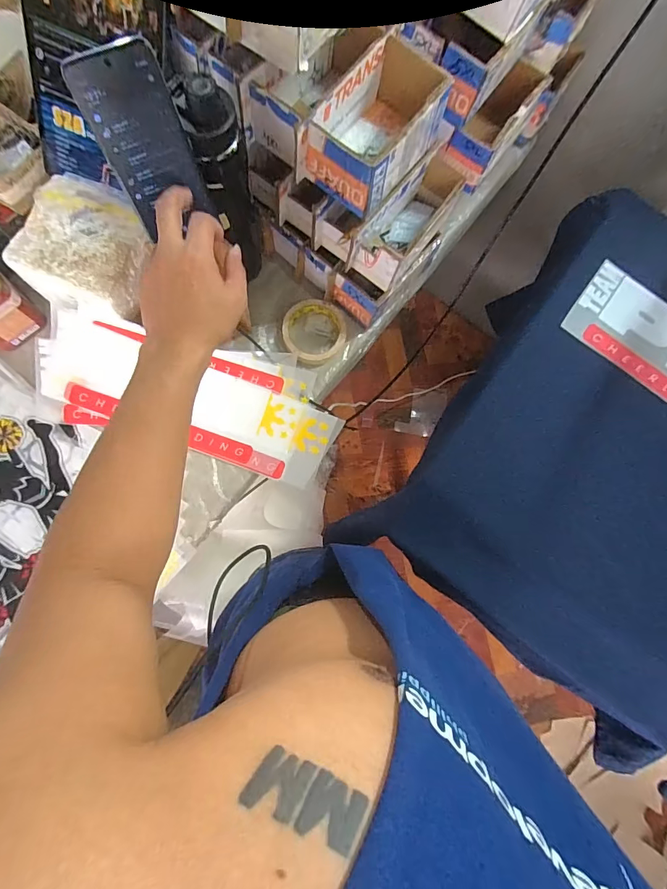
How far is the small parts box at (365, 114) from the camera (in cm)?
46.6
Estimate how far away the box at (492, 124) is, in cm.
57.2
